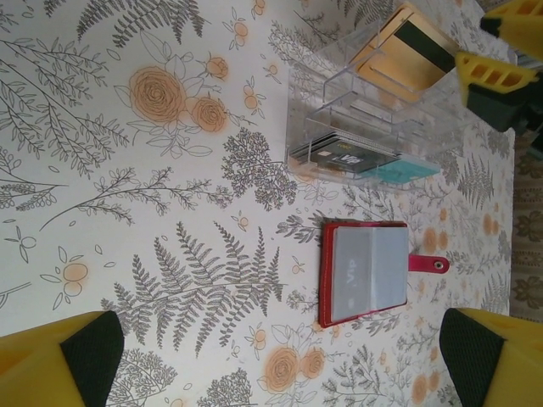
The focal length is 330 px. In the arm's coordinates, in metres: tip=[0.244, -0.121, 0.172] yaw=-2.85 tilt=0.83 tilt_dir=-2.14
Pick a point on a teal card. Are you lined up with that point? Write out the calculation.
Teal card: pixel (408, 171)
Going straight down, the gripper lands at: (125, 268)
Offset right in the picture ≈ 0.283 m
Offset up in the picture ≈ 0.082 m
Picture right, in the arm's axes = (cos(yaw), sin(yaw)) = (cos(-2.85), sin(-2.85)) = (-0.958, -0.287)
Picture up, in the arm's axes = (-sin(yaw), cos(yaw)) = (0.287, -0.958)
Move = offset right × picture right + offset up × picture up = 0.283 × (-0.958, -0.287) + 0.082 × (0.287, -0.958) = (-0.248, -0.160) m
Target = tip + move = (0.244, -0.121) + (-0.248, -0.160) = (-0.004, -0.281) m
Distance to move = √((-0.248)² + (-0.160)²) = 0.295 m
Lined up (within 0.02 m)? 0.295 ≥ 0.02, so no
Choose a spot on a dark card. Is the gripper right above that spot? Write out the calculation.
Dark card: pixel (347, 156)
Going straight down, the gripper lands at: (125, 268)
Offset right in the picture ≈ 0.182 m
Offset up in the picture ≈ 0.088 m
Picture right, in the arm's axes = (cos(yaw), sin(yaw)) = (cos(-2.85), sin(-2.85)) = (-0.958, -0.287)
Picture up, in the arm's axes = (-sin(yaw), cos(yaw)) = (0.287, -0.958)
Move = offset right × picture right + offset up × picture up = 0.182 × (-0.958, -0.287) + 0.088 × (0.287, -0.958) = (-0.149, -0.137) m
Target = tip + move = (0.244, -0.121) + (-0.149, -0.137) = (0.095, -0.258) m
Distance to move = √((-0.149)² + (-0.137)²) = 0.202 m
Lined up (within 0.02 m)? 0.202 ≥ 0.02, so no
